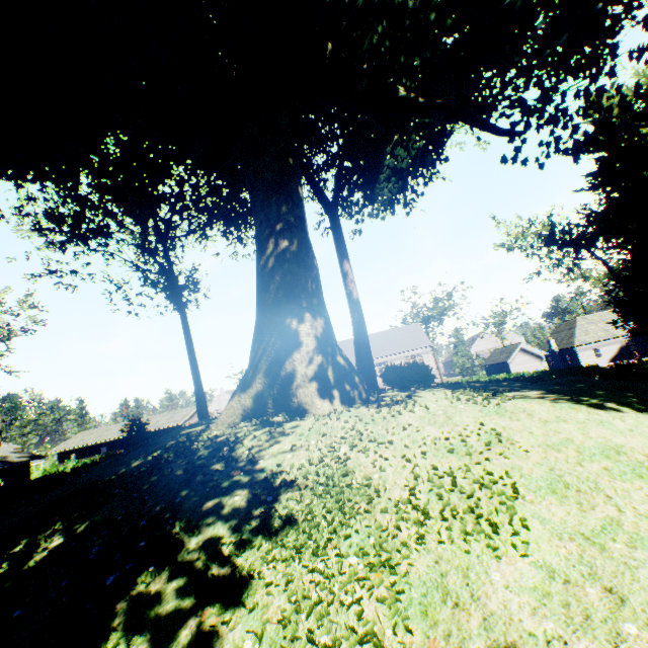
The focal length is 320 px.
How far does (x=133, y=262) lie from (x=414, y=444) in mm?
21341

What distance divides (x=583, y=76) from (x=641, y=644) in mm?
16545

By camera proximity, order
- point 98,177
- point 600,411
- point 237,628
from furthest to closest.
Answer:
point 98,177 > point 600,411 > point 237,628

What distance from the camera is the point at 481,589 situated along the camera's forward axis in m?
2.94

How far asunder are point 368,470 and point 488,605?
99.7 inches

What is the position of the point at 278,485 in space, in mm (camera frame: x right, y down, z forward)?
(-746, 2673, 5363)

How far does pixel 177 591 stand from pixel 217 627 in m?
0.93

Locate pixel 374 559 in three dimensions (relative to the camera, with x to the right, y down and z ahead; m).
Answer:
(0.53, 2.50, 3.44)

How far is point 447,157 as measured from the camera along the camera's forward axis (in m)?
14.7

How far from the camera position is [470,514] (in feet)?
12.8

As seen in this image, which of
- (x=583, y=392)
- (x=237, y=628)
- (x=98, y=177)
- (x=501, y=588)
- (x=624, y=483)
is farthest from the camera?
(x=98, y=177)

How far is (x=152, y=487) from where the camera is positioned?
7.14 metres

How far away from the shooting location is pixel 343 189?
48.9 feet

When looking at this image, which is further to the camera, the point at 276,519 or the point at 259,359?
the point at 259,359

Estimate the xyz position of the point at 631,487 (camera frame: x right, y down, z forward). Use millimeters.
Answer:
(3816, 2031, 4023)

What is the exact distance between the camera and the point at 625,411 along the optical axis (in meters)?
6.39

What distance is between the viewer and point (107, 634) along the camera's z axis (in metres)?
3.74

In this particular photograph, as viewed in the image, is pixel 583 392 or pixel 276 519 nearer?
pixel 276 519

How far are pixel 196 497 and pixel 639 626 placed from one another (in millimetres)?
5782

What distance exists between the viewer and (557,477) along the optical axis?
4363mm

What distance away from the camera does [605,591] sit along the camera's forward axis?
2.68m

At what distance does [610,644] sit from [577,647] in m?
0.21

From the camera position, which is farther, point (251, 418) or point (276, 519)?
point (251, 418)
